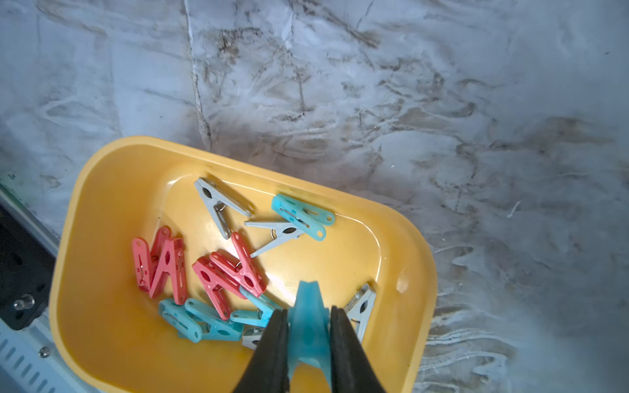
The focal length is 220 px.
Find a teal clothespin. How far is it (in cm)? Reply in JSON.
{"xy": [309, 217], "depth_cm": 18.2}
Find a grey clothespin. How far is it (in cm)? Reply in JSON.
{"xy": [215, 198], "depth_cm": 19.5}
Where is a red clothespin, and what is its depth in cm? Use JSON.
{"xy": [215, 280], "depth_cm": 19.5}
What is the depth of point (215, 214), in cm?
19.5
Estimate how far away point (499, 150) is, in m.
0.193
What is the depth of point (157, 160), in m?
0.179
